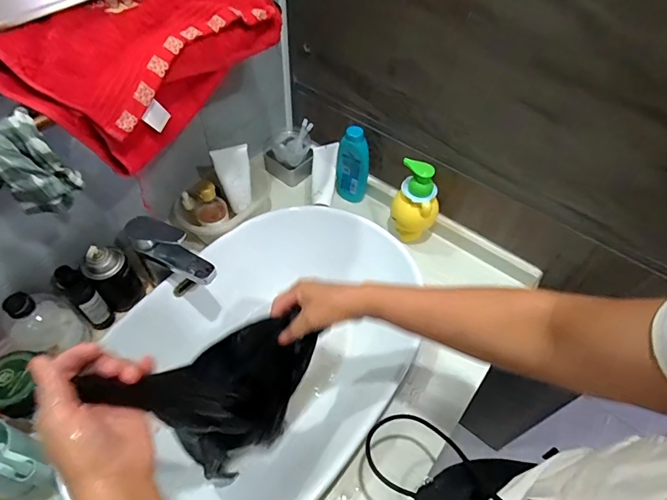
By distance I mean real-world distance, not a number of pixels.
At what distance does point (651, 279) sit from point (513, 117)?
32.5 cm

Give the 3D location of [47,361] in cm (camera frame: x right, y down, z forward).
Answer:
(-21.6, 8.4, 32.0)

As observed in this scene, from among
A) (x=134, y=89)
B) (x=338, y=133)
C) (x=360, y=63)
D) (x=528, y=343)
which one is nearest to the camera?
(x=528, y=343)

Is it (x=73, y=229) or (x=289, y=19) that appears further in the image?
(x=289, y=19)

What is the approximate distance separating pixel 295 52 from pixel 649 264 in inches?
26.52

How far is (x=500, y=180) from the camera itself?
685mm

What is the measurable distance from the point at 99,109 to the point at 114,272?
296mm

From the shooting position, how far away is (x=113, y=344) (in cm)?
65.0

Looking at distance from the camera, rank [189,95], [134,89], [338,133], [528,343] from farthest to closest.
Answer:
[338,133] → [189,95] → [134,89] → [528,343]

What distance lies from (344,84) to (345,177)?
174mm

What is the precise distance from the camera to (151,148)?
49.4cm

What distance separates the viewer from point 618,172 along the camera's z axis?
56.6cm

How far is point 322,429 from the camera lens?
622mm

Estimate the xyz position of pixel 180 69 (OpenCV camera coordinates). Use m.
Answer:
(-0.180, -0.213, 0.497)

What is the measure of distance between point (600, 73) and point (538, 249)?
0.30 metres

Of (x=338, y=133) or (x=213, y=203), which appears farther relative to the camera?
(x=338, y=133)

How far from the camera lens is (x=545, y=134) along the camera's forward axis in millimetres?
600

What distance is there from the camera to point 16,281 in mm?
630

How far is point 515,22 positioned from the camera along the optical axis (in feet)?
1.69

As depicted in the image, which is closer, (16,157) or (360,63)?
(16,157)

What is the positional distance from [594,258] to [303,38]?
24.32 inches

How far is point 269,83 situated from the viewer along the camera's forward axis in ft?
2.72

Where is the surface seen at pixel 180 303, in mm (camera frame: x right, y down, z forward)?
(-259, 91, 715)
